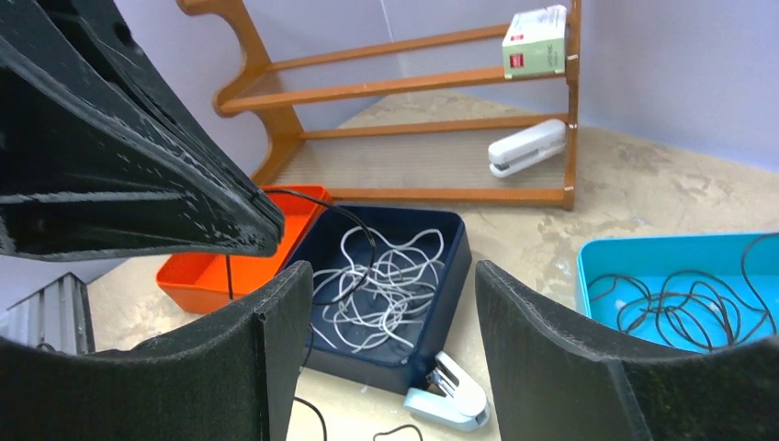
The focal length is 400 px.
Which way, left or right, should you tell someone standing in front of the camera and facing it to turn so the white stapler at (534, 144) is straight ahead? left
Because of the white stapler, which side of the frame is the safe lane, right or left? left
